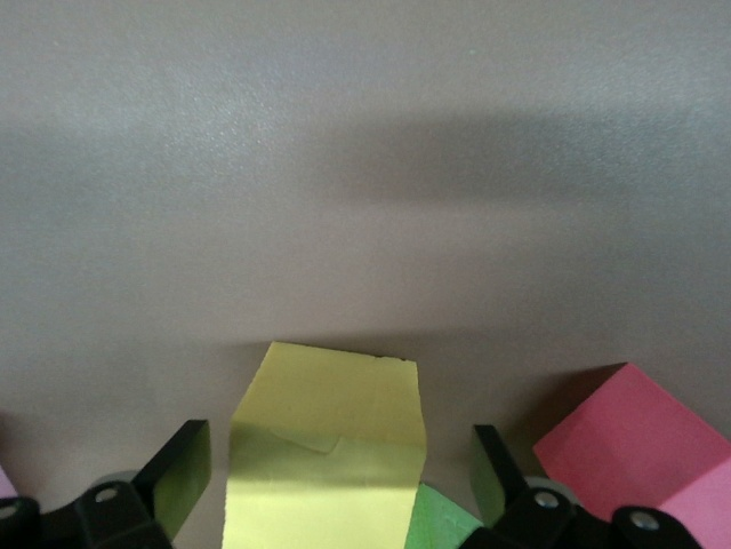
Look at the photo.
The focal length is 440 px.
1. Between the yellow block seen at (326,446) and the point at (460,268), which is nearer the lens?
The yellow block seen at (326,446) is closer.
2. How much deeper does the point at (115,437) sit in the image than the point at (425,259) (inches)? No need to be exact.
My estimate is 1 inch.
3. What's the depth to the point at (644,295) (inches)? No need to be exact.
Estimated at 7 inches.
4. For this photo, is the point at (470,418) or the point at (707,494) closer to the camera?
Pretty sure it's the point at (707,494).
